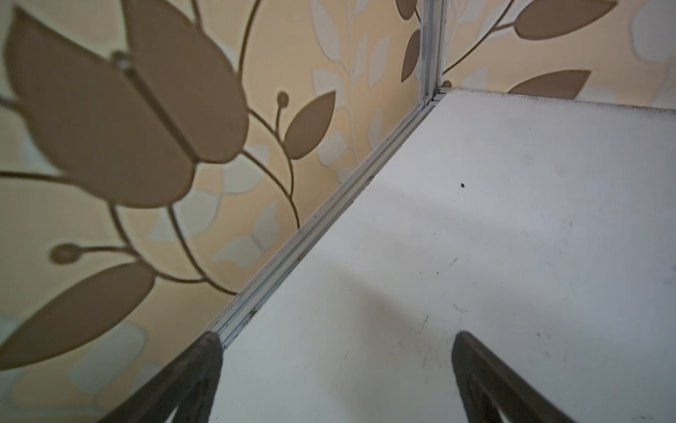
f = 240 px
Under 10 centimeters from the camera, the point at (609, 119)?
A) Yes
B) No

B)

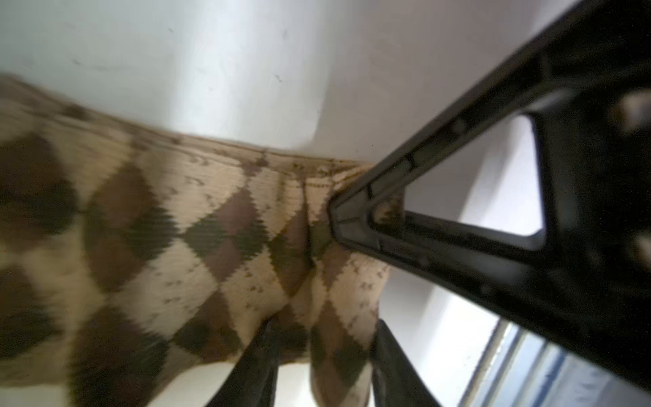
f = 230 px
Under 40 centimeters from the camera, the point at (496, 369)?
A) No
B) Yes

B)

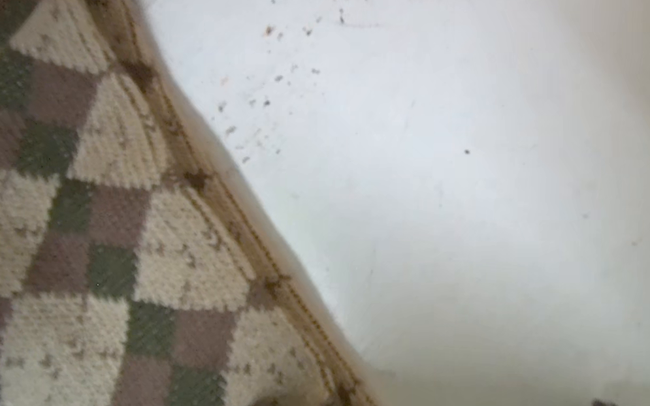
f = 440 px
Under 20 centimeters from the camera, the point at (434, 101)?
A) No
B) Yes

B)

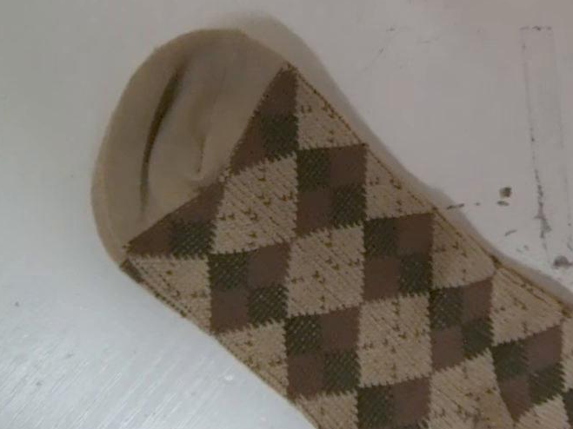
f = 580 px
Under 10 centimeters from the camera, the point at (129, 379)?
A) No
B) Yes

A)

